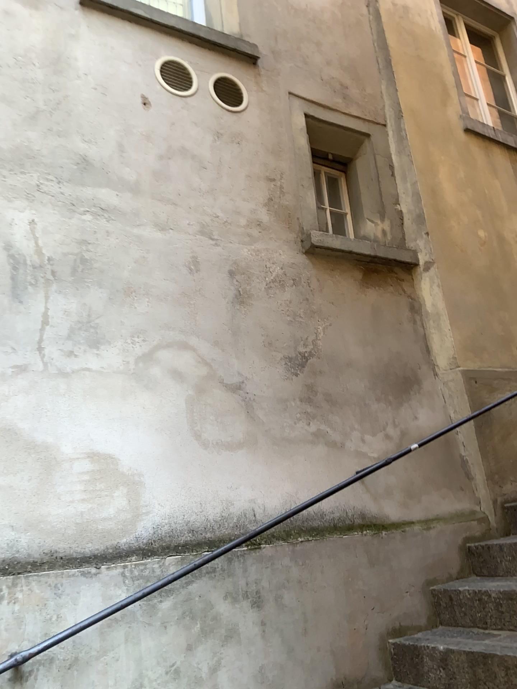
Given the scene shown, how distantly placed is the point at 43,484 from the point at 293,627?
112 centimetres

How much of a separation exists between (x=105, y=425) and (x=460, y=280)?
7.88 ft

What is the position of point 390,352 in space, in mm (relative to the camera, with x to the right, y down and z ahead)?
(750, 57, 3301)

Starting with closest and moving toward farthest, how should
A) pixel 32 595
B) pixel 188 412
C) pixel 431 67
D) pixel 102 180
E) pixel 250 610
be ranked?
pixel 32 595 → pixel 250 610 → pixel 188 412 → pixel 102 180 → pixel 431 67

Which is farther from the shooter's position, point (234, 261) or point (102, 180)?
point (234, 261)

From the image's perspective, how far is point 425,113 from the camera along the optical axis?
408 centimetres

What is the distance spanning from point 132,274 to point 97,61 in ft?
3.84

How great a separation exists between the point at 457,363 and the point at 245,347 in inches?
52.5

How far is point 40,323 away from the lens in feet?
7.84

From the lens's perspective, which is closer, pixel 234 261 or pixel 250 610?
pixel 250 610

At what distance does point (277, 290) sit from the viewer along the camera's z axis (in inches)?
122

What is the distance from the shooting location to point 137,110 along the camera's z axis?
9.84 feet

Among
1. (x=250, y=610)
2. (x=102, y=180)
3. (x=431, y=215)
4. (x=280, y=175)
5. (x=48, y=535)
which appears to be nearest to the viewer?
(x=48, y=535)

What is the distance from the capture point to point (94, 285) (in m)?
2.58

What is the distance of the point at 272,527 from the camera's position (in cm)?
243

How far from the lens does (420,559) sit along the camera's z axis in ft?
8.86

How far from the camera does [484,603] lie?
7.95ft

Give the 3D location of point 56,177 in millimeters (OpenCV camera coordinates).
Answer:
(-935, -760, 2654)

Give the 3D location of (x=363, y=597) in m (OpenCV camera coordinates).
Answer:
(0.45, 1.10, 2.48)

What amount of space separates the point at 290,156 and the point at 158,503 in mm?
2193

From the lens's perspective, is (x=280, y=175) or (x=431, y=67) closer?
(x=280, y=175)

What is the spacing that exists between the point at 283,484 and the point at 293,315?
0.93 metres

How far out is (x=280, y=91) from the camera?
358 centimetres
